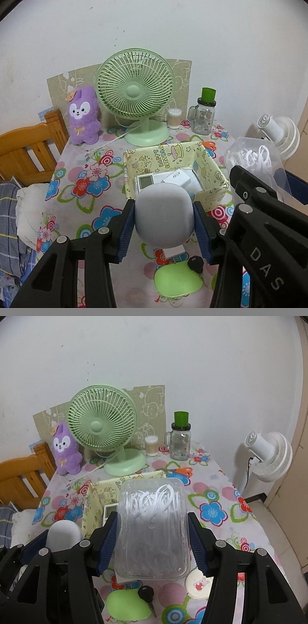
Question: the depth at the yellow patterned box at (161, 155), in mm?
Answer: 362

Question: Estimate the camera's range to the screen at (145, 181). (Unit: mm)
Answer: 358

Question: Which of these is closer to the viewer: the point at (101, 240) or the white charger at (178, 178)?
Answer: point at (101, 240)

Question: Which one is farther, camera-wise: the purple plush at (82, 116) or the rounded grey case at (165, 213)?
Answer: purple plush

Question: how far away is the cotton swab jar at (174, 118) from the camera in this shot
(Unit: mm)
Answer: 574

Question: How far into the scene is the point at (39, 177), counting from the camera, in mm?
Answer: 662

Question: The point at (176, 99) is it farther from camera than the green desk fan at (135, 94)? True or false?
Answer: True.

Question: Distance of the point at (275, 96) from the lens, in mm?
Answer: 638

